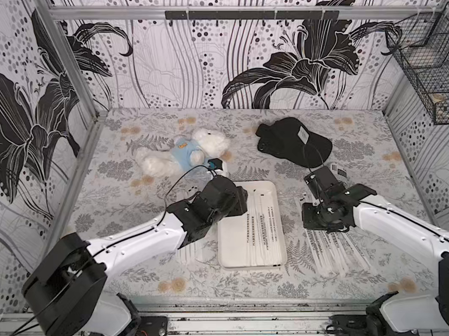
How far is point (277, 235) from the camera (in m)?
0.913
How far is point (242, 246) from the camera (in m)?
0.889
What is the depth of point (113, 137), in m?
1.167
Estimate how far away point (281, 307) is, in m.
0.815
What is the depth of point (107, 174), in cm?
106.3
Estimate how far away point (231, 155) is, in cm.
110.9
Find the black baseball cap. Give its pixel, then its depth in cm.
(288, 139), 107.4 cm
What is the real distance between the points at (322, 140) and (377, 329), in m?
0.622
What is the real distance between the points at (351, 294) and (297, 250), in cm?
16.9
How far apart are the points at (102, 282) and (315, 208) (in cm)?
52.3
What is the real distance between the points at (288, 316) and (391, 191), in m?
0.522
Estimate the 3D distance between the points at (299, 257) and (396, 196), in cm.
39.2
